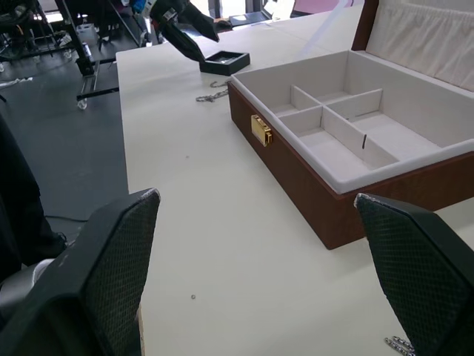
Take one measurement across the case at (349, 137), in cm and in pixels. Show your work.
True size ≈ 19.8 cm
Edge pixels: (277, 179), (458, 76)
Size in pixels = √((458 − 277)² + (179 − 76)²) = 208 px
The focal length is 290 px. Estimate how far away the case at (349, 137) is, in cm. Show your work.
Distance from the camera = focal length × true size / size in pixels = 290 × 19.8 / 208 = 27.6 cm
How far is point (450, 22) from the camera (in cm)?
26.9
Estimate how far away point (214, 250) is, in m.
0.218
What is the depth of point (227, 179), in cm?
28.1
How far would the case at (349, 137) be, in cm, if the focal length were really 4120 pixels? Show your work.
Distance from the camera = focal length × true size / size in pixels = 4120 × 19.8 / 208 = 392.2 cm
